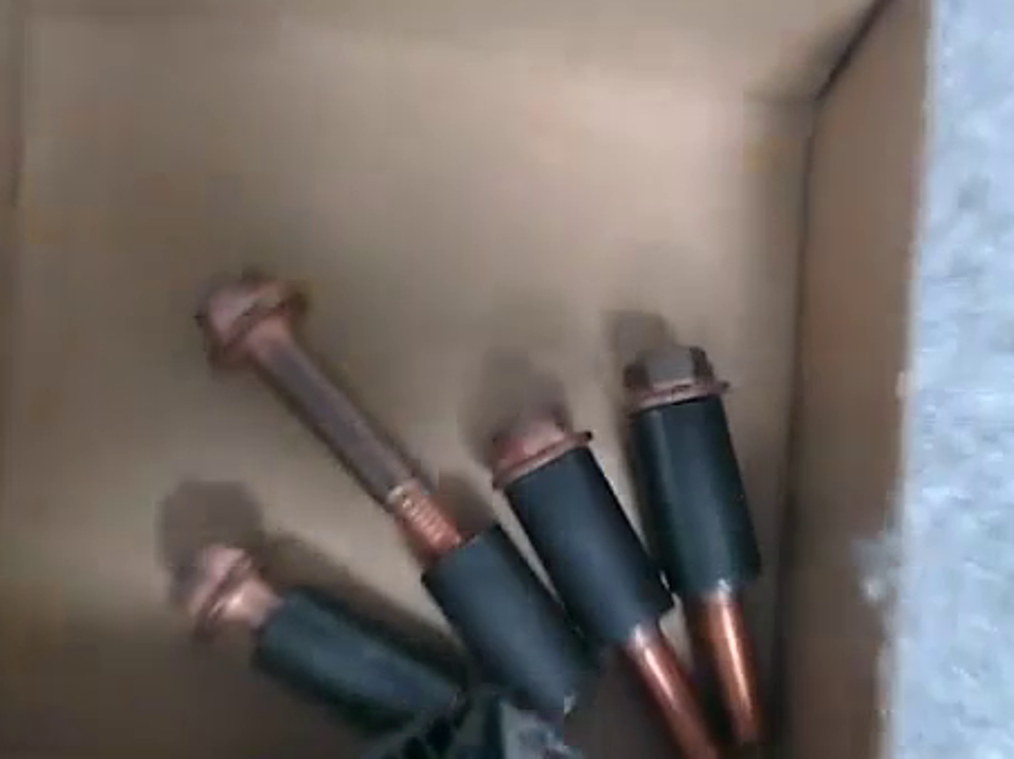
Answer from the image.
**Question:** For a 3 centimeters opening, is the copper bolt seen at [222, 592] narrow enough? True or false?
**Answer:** true

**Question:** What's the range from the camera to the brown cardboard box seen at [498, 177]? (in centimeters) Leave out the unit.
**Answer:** 19.7

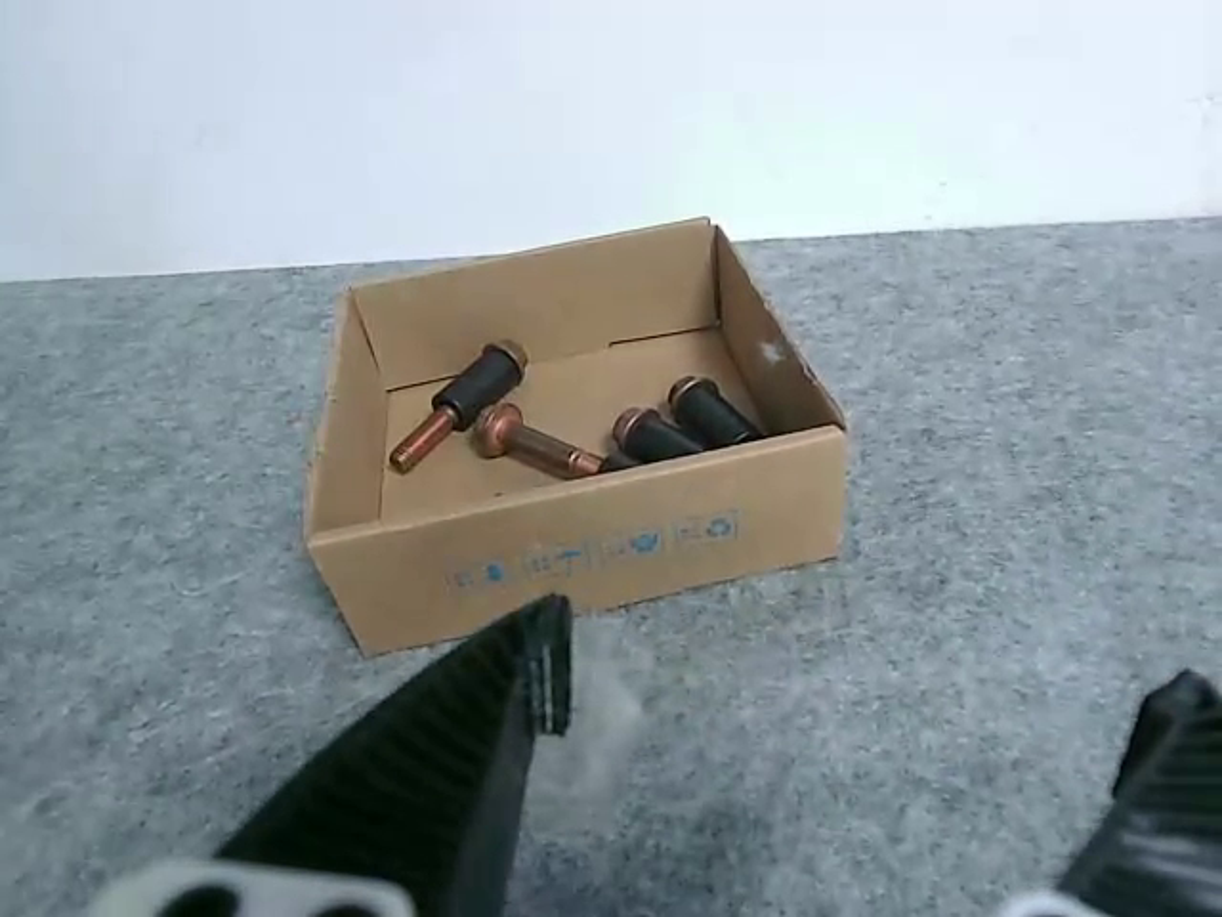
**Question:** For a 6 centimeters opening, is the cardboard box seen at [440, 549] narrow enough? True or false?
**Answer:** false

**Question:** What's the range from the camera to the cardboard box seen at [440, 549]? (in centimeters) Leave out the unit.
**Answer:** 23.7

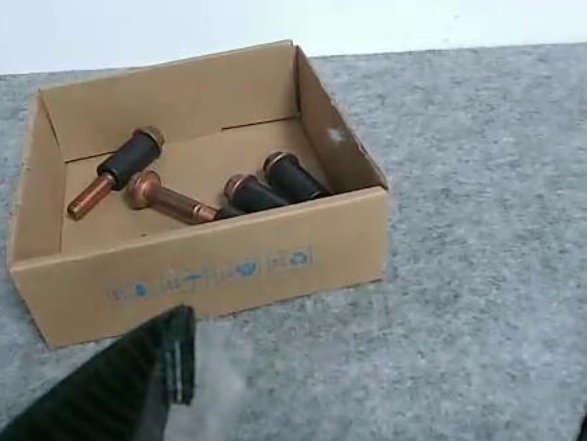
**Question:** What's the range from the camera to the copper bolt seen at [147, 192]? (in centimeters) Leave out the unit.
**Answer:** 31.9

